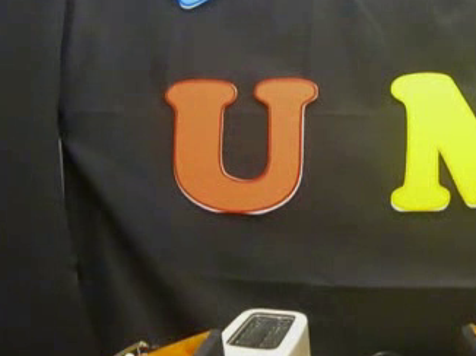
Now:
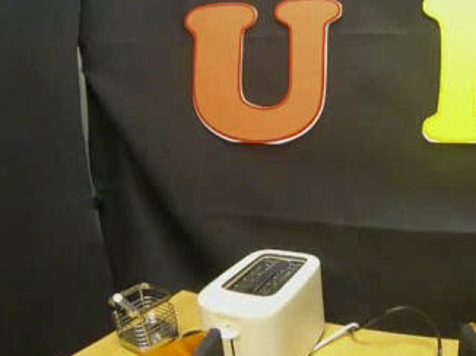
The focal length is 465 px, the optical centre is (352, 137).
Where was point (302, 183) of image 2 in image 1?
[281, 248]
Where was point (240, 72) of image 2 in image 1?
[220, 146]
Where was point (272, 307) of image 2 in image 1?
out of view
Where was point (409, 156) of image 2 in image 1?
[379, 223]
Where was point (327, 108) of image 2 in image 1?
[304, 182]
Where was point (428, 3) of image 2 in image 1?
[396, 87]
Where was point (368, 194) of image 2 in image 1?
[342, 256]
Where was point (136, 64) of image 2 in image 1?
[116, 132]
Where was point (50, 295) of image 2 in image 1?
[35, 354]
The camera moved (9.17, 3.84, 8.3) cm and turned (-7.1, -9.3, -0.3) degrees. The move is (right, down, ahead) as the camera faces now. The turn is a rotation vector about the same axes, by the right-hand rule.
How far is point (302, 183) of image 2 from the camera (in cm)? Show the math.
Same point in image 1: (281, 248)
Lens distortion: too large to triangulate
Depth by eye ≈ 80.2 cm
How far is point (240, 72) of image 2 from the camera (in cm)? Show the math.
Same point in image 1: (220, 146)
Lens distortion: too large to triangulate
Depth by eye ≈ 81.4 cm
